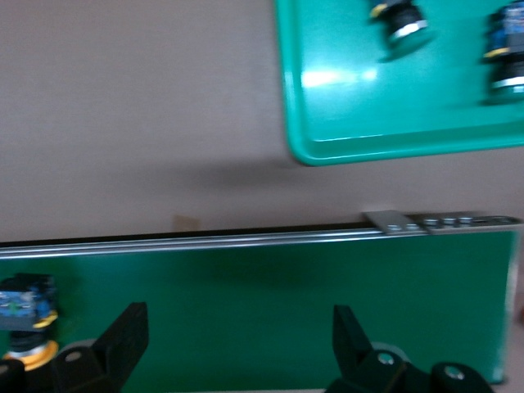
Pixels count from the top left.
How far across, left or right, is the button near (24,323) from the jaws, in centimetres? 20.0 centimetres left
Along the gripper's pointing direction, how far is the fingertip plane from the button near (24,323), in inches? 4.3 inches
